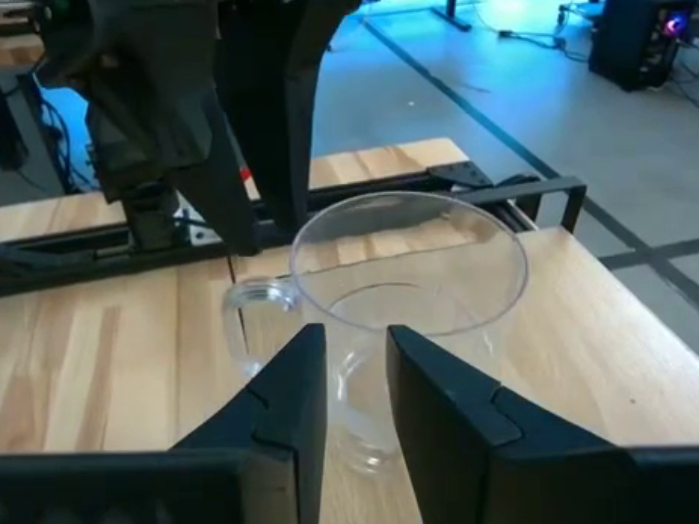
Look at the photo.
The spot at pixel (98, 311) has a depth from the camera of 0.46 m.
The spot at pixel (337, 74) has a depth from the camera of 3.47 m.
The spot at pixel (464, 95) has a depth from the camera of 3.10 m.
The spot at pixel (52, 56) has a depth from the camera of 0.12 m.
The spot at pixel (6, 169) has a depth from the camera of 2.18 m.
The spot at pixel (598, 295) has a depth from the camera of 0.26 m.
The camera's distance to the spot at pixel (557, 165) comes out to 2.41 m.
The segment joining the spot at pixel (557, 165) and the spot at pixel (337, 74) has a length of 1.74 m.
